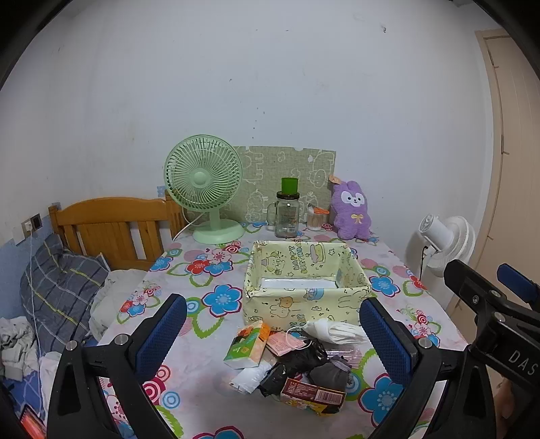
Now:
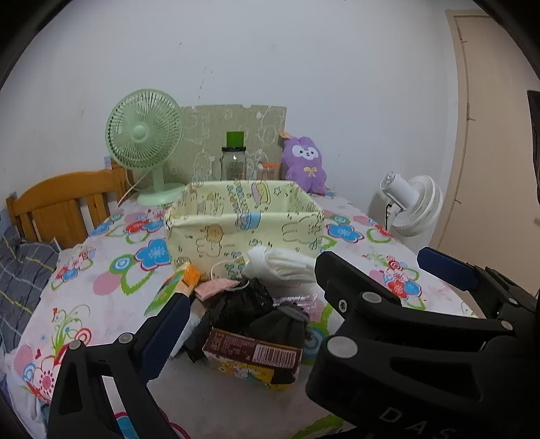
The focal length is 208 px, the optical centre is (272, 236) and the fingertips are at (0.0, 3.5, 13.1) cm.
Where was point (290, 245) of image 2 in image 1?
[343, 309]
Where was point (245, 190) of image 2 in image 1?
[304, 250]
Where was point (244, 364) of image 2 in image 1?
[308, 402]
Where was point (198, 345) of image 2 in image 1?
[274, 388]
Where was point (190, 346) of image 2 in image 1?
[266, 387]
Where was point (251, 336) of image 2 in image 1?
[313, 383]
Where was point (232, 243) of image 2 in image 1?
[298, 309]
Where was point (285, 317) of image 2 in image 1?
[335, 368]
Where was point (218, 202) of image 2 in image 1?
[280, 259]
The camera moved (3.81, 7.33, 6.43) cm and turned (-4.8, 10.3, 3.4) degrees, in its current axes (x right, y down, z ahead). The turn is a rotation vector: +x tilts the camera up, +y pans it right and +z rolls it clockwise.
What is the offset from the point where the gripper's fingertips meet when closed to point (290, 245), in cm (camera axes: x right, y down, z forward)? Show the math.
Same point in image 1: (343, 309)
Lens distortion: too large to triangulate
Estimated depth ~ 25.9 cm
Right of the camera = (x - centre x) * depth / focal length = (290 - 272) * 25.9 / 208 = 2.2 cm
Down from the camera = (y - centre y) * depth / focal length = (245 - 236) * 25.9 / 208 = 1.1 cm
Offset = (right, down, depth) - fingertips = (2.2, 1.1, 25.9) - (0.0, 3.5, 13.1) = (2.2, -2.4, 12.8) cm
Is that point where the fingertips would close? no
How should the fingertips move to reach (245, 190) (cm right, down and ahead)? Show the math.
Same point in image 1: (304, 250)
Lens distortion: small
Without the rotation = (304, 250) rotated by (4.8, -10.3, -3.4) degrees = (267, 232)
Parallax in y = 232 - 190 = 42 px
Pixels from centre = 232 - 236 = -4 px
Depth = (focal length * move down - pixels from centre * move ahead) / parallax = (208 * 7.33 - (-4) * 6.43) / 42 = (1524.64 - (-25.72)) / 42 = 1550.36 / 42 = 36.9 cm
Right of the camera = (x - centre x) * depth / focal length = (245 - 272) * 36.9 / 208 = -4.8 cm
Down from the camera = (y - centre y) * depth / focal length = (190 - 236) * 36.9 / 208 = -8.2 cm
Offset = (right, down, depth) - fingertips = (-4.8, -8.2, 36.9) - (0.0, 3.5, 13.1) = (-4.8, -11.7, 23.8) cm
Is that point where the fingertips would close? no
